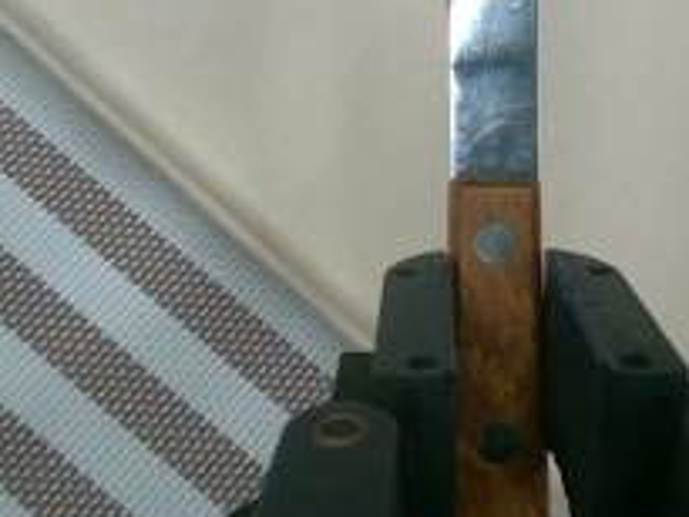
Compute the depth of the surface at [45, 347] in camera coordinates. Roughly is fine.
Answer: 16cm
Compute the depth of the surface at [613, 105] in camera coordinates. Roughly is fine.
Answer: 18cm
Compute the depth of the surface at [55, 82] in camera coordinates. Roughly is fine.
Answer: 17cm
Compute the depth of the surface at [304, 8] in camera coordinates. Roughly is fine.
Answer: 18cm
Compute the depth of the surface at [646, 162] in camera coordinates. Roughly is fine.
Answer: 17cm
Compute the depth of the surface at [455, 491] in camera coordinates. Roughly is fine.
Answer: 7cm
